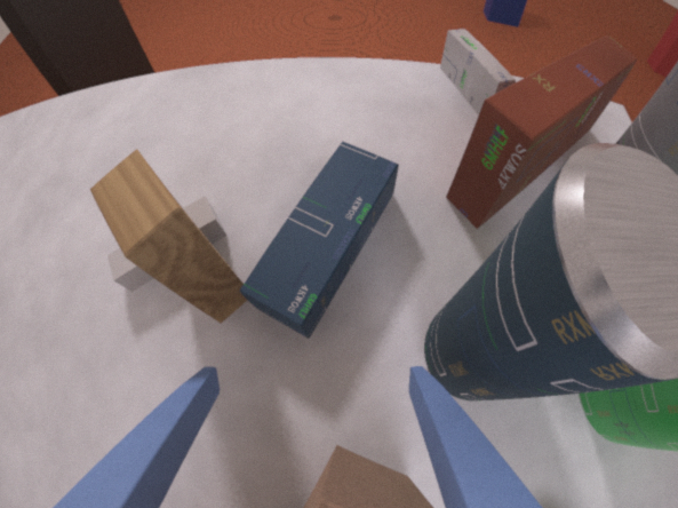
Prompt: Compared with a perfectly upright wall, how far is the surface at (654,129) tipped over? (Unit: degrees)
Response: 0

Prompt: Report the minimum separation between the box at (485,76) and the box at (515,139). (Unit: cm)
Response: 2.4

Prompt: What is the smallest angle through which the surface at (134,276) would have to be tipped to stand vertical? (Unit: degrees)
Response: 1

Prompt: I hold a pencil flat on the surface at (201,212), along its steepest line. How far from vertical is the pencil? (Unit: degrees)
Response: 90

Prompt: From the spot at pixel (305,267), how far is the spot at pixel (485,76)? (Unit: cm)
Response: 17.6

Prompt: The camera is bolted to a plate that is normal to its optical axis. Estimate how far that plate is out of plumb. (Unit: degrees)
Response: 67

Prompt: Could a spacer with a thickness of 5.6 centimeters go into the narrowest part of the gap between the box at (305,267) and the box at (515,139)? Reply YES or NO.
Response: NO

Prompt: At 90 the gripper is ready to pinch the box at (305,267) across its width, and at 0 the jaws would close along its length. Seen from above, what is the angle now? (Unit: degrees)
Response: 60

